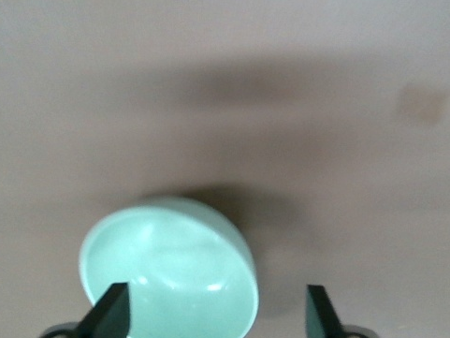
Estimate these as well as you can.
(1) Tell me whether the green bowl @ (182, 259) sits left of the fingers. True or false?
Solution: True
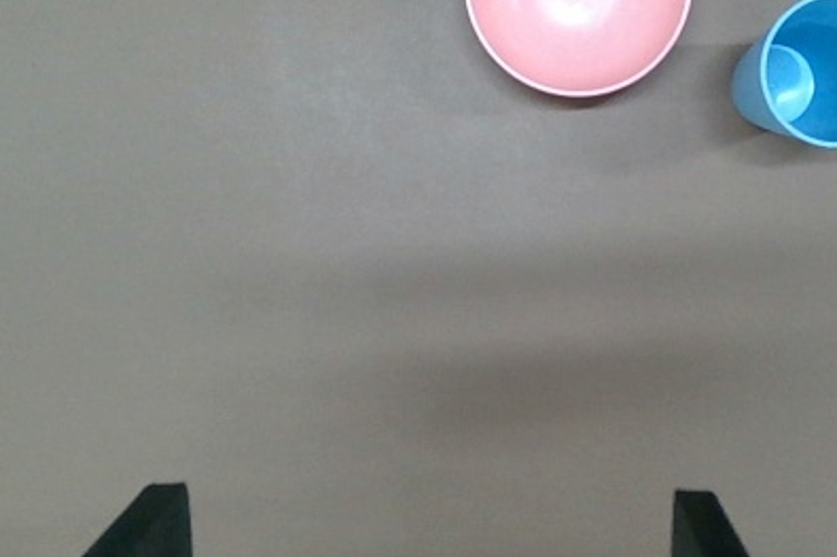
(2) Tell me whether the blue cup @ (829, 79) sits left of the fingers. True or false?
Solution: False
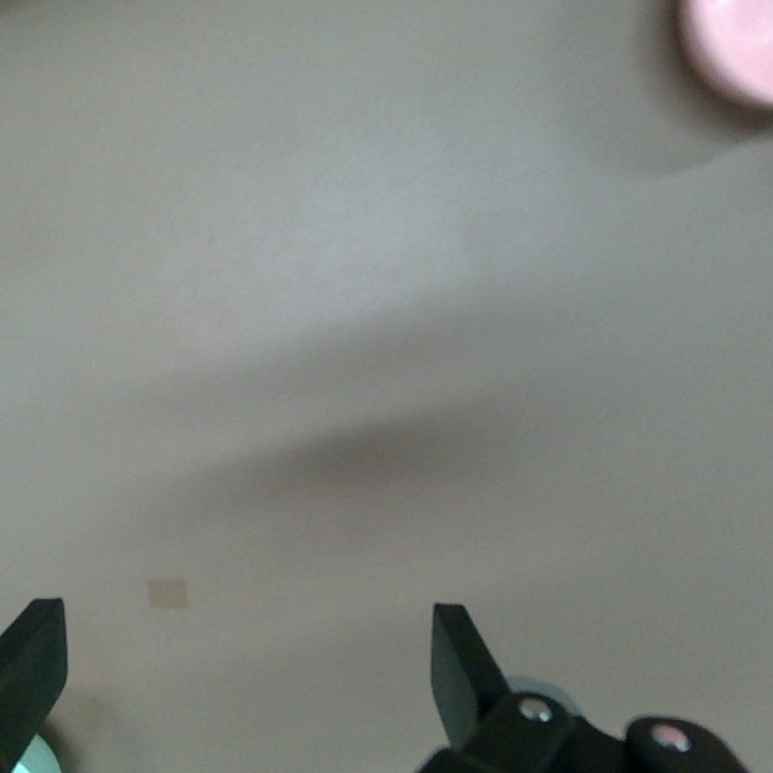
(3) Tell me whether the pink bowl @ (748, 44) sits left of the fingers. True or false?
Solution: False
